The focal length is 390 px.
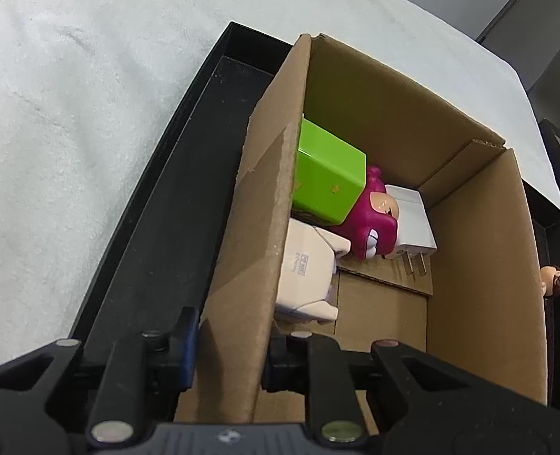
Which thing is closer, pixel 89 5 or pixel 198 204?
pixel 198 204

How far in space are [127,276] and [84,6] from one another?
23.3 centimetres

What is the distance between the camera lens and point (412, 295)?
0.774 ft

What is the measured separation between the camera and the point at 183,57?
0.871 ft

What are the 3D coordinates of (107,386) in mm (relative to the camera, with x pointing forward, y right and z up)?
(69, -33, -32)

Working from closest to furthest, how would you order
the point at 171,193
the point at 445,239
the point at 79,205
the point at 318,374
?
the point at 318,374
the point at 79,205
the point at 171,193
the point at 445,239

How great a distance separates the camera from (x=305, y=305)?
161 millimetres

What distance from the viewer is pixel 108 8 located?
0.863ft

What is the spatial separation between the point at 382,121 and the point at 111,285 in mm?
167

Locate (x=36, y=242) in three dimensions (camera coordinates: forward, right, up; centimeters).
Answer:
(16.8, -11.9, -0.8)

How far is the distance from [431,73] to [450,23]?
3.919 feet

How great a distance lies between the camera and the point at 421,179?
9.57 inches

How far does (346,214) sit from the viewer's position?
0.203m

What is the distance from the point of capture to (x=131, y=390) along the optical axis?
6.8 cm

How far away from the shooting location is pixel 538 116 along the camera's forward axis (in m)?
0.617

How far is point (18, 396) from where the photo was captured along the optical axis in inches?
2.32

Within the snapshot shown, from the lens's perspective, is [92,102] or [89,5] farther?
[89,5]

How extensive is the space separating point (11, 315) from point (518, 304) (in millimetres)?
244

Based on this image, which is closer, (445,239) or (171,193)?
(171,193)

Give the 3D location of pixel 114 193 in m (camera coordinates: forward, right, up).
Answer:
(0.198, -0.088, 0.019)

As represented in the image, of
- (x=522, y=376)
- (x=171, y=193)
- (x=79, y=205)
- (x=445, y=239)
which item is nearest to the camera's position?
(x=522, y=376)

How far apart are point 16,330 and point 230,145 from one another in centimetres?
16.3

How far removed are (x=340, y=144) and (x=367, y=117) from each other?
0.026 meters
